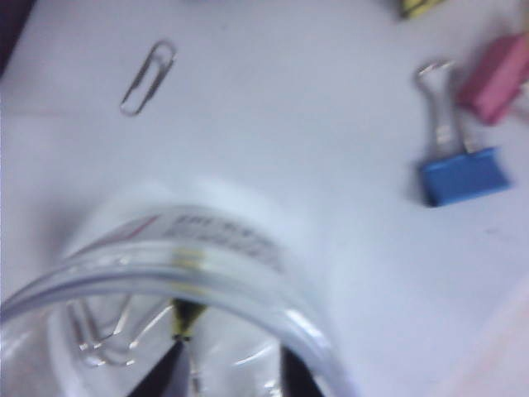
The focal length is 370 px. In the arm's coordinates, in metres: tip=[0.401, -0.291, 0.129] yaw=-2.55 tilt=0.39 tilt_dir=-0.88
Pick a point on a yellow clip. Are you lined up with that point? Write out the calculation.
Yellow clip: pixel (187, 318)
Spot straight below the gripper: (249, 296)
Error right in the picture ≈ -0.023 m
Error up in the picture ≈ -0.010 m
Picture right, in the arm's axes = (cos(yaw), sin(yaw)) = (cos(-2.55), sin(-2.55)) = (-0.830, -0.558)
Picture up, in the arm's axes = (-sin(yaw), cos(yaw)) = (0.558, -0.830)
Move = error right × picture right + error up × picture up = -0.023 × (-0.830, -0.558) + (-0.010) × (0.558, -0.830) = (0.014, 0.021) m
Goal = tip + move = (0.401, -0.291) + (0.014, 0.021) = (0.415, -0.270) m
Distance to move = √(0.014² + 0.021²) = 0.025 m
Lined up (within 0.02 m)? 0.025 ≥ 0.02, so no
